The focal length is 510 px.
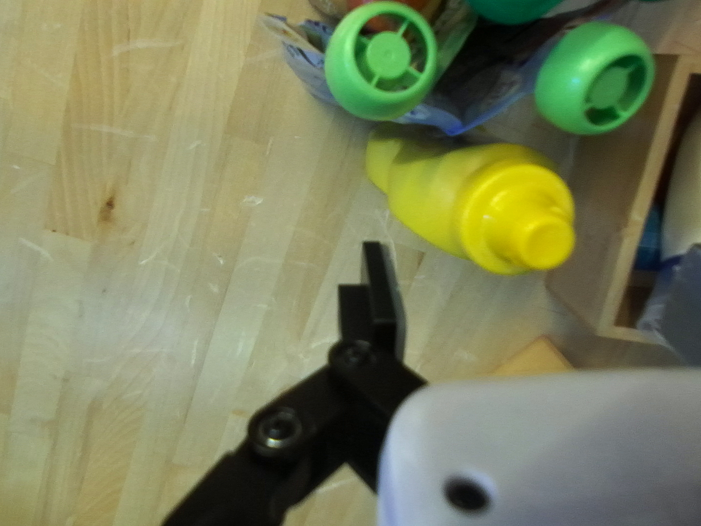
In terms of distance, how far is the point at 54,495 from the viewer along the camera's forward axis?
0.37 m

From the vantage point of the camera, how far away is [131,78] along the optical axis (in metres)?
0.27

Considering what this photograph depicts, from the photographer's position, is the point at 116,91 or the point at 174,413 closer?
the point at 116,91

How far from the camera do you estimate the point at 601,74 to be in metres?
0.15

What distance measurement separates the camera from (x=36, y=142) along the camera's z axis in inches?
10.92

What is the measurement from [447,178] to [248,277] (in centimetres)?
17.3

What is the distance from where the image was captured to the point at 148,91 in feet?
0.90

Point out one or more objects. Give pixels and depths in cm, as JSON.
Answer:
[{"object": "capped pouches", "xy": [383, 63], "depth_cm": 14.2}, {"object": "yellow squeeze bottle", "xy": [452, 205], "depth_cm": 18.1}, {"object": "white bottle", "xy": [694, 185], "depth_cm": 26.4}]

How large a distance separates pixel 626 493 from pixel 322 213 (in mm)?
259

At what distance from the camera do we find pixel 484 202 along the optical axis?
0.551ft

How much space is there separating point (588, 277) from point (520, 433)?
25.3 centimetres

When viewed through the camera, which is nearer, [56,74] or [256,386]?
[56,74]

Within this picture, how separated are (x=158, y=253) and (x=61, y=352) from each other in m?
0.10

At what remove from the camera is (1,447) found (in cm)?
34.8

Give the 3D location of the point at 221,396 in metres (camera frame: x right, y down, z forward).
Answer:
(-0.089, 0.093, 0.353)

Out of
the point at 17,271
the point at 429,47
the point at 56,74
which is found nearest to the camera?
the point at 429,47

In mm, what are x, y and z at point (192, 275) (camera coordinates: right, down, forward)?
(-100, 8, 317)

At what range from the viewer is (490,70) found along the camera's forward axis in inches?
7.38
